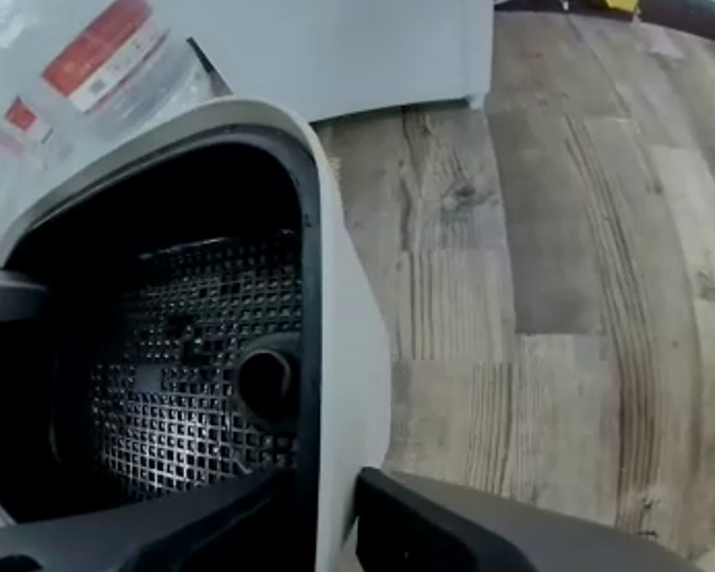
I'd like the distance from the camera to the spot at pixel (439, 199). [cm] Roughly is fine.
33

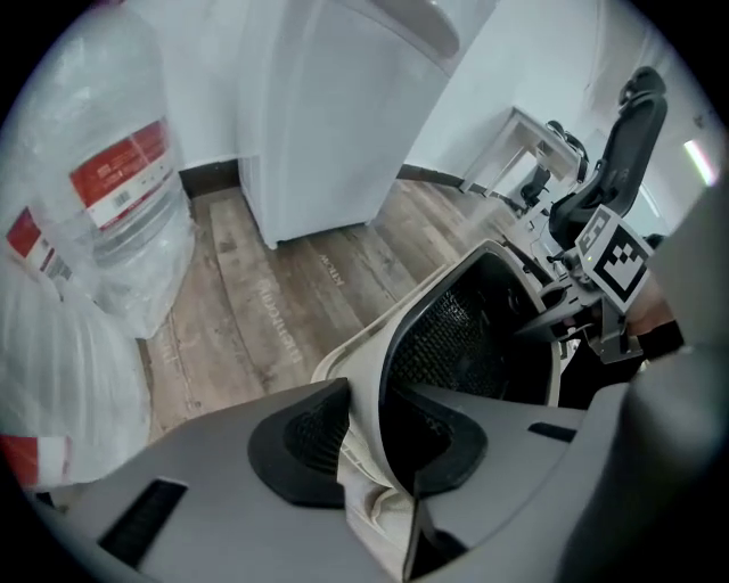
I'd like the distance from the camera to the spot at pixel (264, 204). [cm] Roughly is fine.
22

